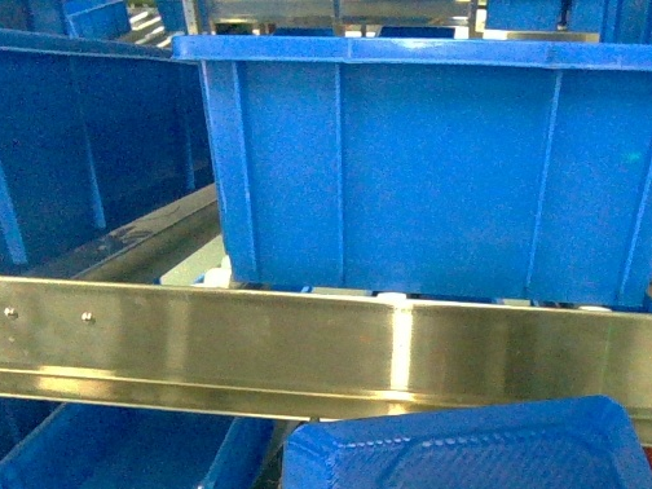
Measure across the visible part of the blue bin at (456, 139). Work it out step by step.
Actual size: about 16.3 cm
Edge pixels: (451, 293), (460, 40)
Size in pixels = sqrt((460 - 451)^2 + (293 - 40)^2) = 253 px
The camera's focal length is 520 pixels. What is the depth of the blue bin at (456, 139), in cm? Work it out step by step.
Depth = focal length * actual size / size in pixels = 520 * 16.3 / 253 = 33.5 cm
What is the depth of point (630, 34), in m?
0.85
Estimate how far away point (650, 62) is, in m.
0.29
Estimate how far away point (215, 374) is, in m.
0.36
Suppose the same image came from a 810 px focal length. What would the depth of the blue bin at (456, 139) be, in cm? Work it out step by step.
Depth = focal length * actual size / size in pixels = 810 * 16.3 / 253 = 52.2 cm
